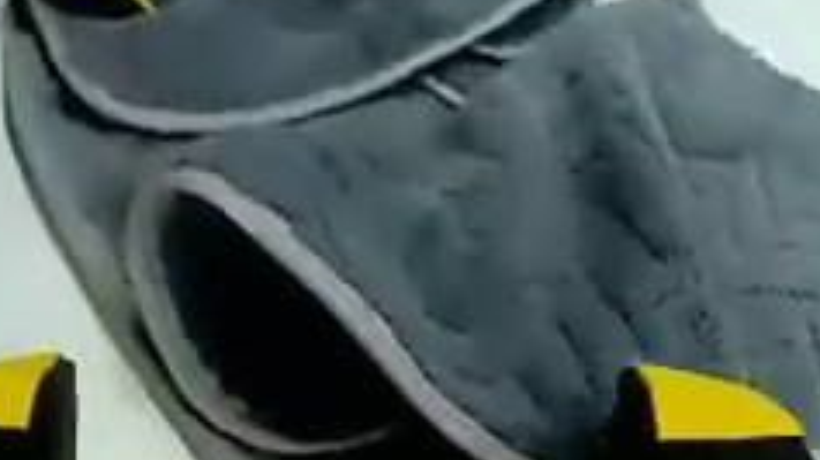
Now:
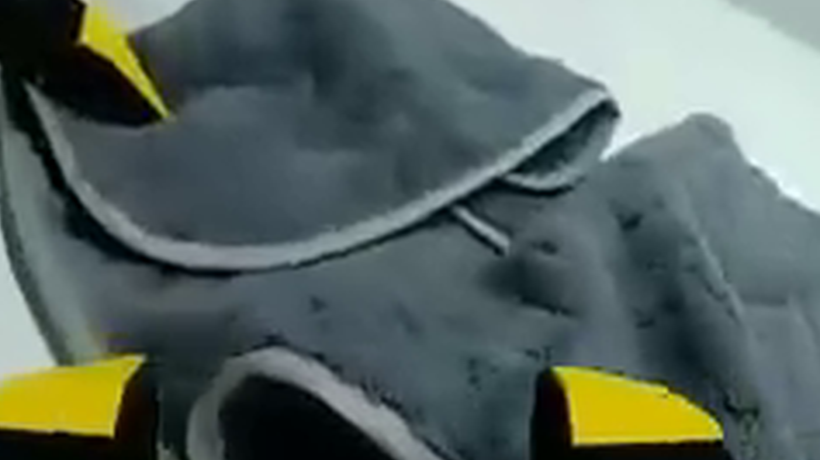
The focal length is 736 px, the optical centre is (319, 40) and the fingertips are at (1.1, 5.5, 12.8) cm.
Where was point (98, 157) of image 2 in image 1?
[87, 47]
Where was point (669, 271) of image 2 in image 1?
[598, 119]
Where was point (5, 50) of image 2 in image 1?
out of view
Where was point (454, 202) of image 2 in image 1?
[420, 71]
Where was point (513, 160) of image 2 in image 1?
[481, 31]
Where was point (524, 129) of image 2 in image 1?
[494, 3]
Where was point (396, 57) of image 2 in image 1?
out of view
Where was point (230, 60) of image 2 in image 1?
out of view
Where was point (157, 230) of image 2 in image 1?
[135, 102]
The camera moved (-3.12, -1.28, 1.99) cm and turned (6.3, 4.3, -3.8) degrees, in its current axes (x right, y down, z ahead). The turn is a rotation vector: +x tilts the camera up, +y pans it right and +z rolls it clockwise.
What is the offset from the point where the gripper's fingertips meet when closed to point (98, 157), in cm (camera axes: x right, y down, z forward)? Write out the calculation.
In image 1: (87, 47)
Lens distortion: small
Without the rotation = (87, 47) rotated by (-6.3, -4.3, 3.8) degrees = (20, 112)
Shift in x = 20 - 98 = -78 px
Pixels from centre = 20 - 319 = -299 px
Depth = (focal length · move right - pixels from centre · move ahead) / shift = (736 · (-3.12) - (-299) · 1.99) / (-78) = (-2296.32 - (-595.01)) / (-78) = -1701.31 / (-78) = 21.8 cm
Right of the camera ≈ -6.8 cm
Down from the camera ≈ 3.6 cm
From the fingertips = (right, down, depth) - fingertips = (-6.8, 3.6, 21.8) - (1.1, 5.5, 12.8) = (-7.9, -1.9, 9.0) cm
Between the fingers? no
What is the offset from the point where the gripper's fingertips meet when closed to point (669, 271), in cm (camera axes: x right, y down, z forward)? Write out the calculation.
In image 1: (598, 119)
Lens distortion: too large to triangulate
Depth ≈ 16.9 cm
Right of the camera ≈ 9.1 cm
Down from the camera ≈ 6.0 cm
From the fingertips = (right, down, depth) - fingertips = (9.1, 6.0, 16.9) - (1.1, 5.5, 12.8) = (8.0, 0.5, 4.1) cm
Between the fingers? no
